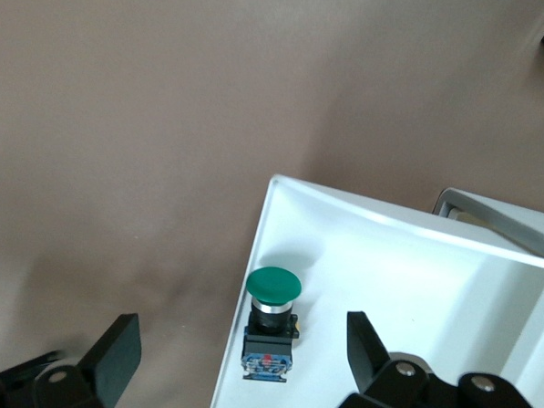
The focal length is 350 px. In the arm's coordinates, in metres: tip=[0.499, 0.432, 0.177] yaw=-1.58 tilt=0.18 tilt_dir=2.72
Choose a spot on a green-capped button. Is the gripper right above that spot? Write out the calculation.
Green-capped button: pixel (273, 285)
Spot straight below the gripper: (258, 239)
Gap right in the picture ≈ 0.011 m
Gap up in the picture ≈ -0.024 m
Picture right, in the arm's axes = (cos(yaw), sin(yaw)) = (cos(-1.58), sin(-1.58)) = (-0.009, -1.000)
Picture up, in the arm's axes = (-sin(yaw), cos(yaw)) = (1.000, -0.009)
Move = gap right · picture right + gap up · picture up = 0.011 · (-0.009, -1.000) + (-0.024) · (1.000, -0.009) = (-0.024, -0.011) m
Goal = tip + move = (0.499, 0.432) + (-0.024, -0.011) = (0.475, 0.421) m
Distance to move = √((-0.024)² + (-0.011)²) = 0.026 m
Lined up (within 0.02 m)? 0.026 ≥ 0.02, so no
